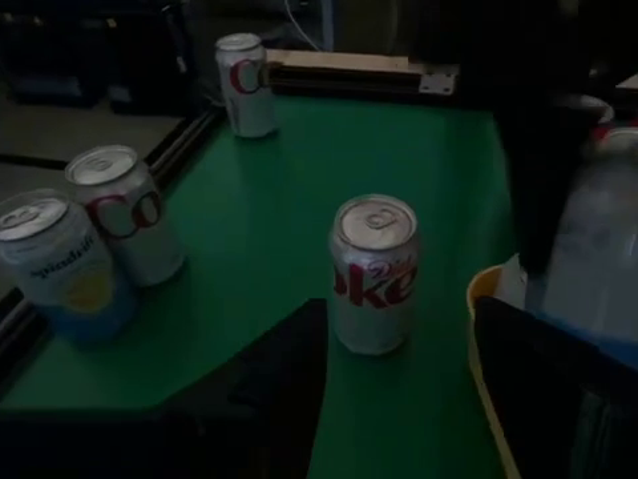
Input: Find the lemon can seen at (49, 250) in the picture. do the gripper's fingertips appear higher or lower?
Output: lower
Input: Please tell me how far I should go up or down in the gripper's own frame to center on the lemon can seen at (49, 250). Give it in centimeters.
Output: down: 5.0 centimetres
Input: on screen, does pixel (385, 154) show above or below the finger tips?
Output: above
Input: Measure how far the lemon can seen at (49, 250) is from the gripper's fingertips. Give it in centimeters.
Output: 29.1 centimetres
